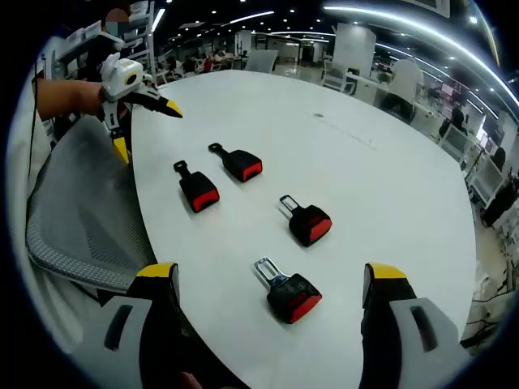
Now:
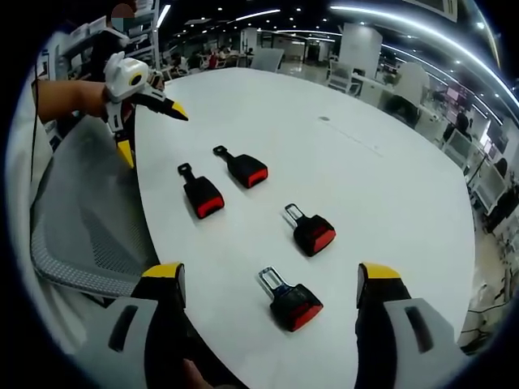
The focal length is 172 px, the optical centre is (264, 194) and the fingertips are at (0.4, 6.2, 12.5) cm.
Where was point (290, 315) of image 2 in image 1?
[287, 306]
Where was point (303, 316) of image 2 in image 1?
[301, 307]
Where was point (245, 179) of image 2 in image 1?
[239, 173]
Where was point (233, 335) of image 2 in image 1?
[230, 329]
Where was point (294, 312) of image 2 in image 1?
[292, 303]
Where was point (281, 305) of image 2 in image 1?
[278, 296]
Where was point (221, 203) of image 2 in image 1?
[216, 197]
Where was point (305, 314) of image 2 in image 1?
[303, 304]
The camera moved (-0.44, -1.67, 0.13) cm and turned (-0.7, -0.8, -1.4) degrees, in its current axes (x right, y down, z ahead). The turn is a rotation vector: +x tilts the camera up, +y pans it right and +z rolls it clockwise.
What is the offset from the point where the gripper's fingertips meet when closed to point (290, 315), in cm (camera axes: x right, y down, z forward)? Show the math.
Same point in image 1: (287, 306)
Lens distortion: too large to triangulate
Estimated depth ≈ 16.0 cm
Right of the camera ≈ 3.0 cm
Down from the camera ≈ 13.8 cm
From the fingertips = (right, down, depth) − fingertips = (3.0, 13.8, 16.0) − (0.4, 6.2, 12.5) = (2.6, 7.6, 3.5) cm
Between the fingers? no
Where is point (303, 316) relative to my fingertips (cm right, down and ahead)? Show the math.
Same point in image 1: (301, 307)
Lens distortion: too large to triangulate
Estimated depth ≈ 15.8 cm
Right of the camera ≈ 4.5 cm
Down from the camera ≈ 14.0 cm
From the fingertips = (right, down, depth) − fingertips = (4.5, 14.0, 15.8) − (0.4, 6.2, 12.5) = (4.1, 7.8, 3.3) cm
Between the fingers? no
